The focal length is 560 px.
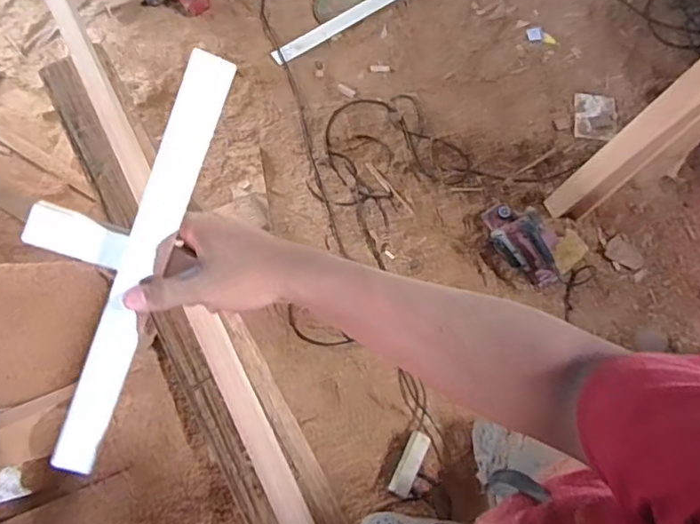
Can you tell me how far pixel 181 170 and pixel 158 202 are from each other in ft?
0.106

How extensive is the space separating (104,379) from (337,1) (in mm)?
1786

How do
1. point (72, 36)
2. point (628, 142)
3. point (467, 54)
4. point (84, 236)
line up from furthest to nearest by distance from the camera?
point (467, 54) → point (628, 142) → point (72, 36) → point (84, 236)

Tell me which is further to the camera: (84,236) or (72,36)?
(72,36)

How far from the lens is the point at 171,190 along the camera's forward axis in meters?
0.456

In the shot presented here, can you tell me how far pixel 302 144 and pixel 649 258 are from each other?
112.6 cm

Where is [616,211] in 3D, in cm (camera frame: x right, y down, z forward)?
(83.7, -15.9, 176.4)

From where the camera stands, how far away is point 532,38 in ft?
6.315

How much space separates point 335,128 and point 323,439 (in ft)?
3.160

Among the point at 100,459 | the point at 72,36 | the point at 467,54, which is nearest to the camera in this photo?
the point at 72,36

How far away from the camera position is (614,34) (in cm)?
198.1

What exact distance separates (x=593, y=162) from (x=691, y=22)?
882mm

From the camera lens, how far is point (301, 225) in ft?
5.616

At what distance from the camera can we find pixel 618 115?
1.848 metres

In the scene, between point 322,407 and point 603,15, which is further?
point 603,15

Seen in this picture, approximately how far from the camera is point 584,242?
170.2 centimetres

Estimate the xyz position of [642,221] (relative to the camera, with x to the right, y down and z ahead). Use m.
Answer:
(0.895, -0.125, 1.724)

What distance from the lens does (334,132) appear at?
1.825m

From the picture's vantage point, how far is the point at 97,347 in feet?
1.539

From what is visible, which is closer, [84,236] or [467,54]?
[84,236]

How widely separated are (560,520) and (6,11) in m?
2.259

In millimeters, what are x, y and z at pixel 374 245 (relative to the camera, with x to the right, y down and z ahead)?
(74, -52, 1716)

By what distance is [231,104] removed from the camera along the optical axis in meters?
1.799
